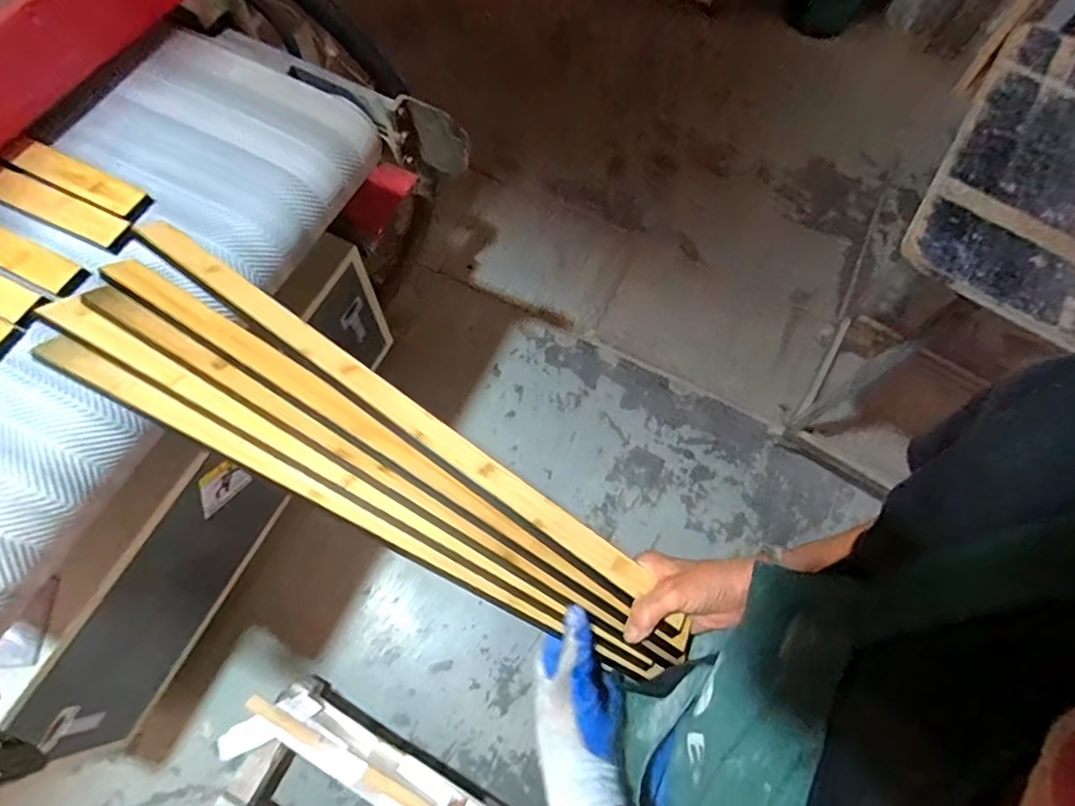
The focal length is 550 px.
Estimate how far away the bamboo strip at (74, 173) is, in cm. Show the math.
Opposite edges: (8, 147), (143, 209)
Actual size ≈ 17.8 cm
Size in the image = √((143 - 8)² + (209 - 147)²) = 149 px
Depth = focal length × actual size / size in the image = 550 × 17.8 / 149 = 65.7 cm
